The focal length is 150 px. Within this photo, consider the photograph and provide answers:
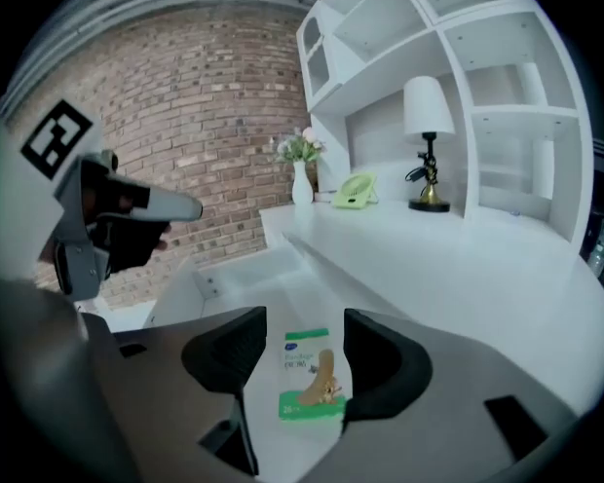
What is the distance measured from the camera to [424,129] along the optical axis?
0.246 meters

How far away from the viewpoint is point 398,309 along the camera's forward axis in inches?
3.56

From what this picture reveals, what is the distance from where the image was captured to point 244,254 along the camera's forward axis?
88.9cm

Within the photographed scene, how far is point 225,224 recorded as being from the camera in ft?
2.608

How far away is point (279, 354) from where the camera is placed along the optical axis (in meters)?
0.181

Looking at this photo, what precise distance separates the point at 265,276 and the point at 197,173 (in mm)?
705

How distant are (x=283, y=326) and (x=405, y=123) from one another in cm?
58.9

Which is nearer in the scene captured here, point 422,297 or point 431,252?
point 422,297

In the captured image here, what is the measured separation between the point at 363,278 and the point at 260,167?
0.852 m

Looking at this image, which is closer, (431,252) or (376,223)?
(431,252)

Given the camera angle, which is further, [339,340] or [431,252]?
[339,340]

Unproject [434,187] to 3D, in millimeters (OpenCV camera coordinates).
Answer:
(391, -158, 333)

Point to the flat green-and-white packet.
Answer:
(313, 375)

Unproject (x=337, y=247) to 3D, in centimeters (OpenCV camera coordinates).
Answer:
(4.9, 0.9, 20.1)

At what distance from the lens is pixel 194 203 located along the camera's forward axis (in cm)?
12.9

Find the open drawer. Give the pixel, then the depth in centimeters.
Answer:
[240,276], 34.7 centimeters

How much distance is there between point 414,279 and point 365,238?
0.115 m

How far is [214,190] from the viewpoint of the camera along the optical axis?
0.718m

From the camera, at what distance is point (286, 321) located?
0.243 metres
